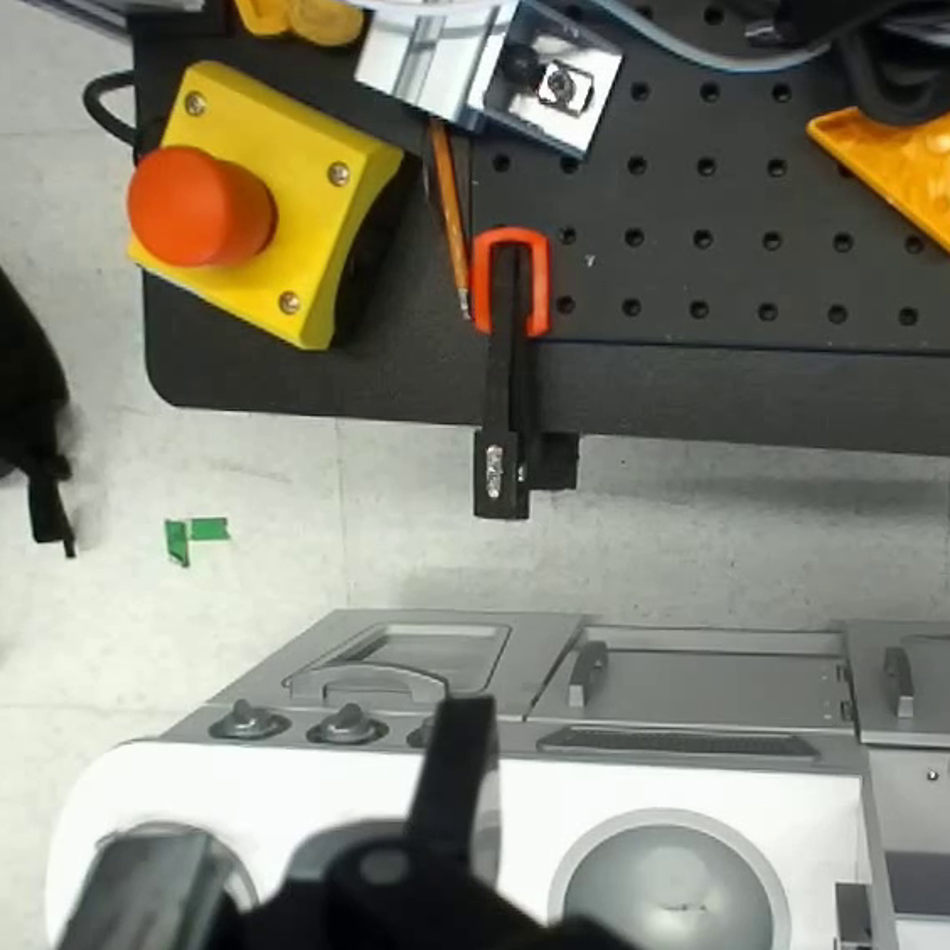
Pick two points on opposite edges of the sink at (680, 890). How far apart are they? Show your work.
Real size ~ 15.8 cm
Opposite edges: (583, 837), (789, 949)
Apparent size = sqrt((789 - 583)**2 + (949 - 837)**2) = 234 px
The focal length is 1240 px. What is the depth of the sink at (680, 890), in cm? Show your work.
Distance from the camera = focal length * real size / apparent size = 1240 * 15.8 / 234 = 83.7 cm
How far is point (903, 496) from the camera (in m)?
1.21
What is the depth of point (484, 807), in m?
0.13
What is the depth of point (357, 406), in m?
0.53
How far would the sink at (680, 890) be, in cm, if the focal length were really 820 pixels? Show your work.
Distance from the camera = focal length * real size / apparent size = 820 * 15.8 / 234 = 55.4 cm
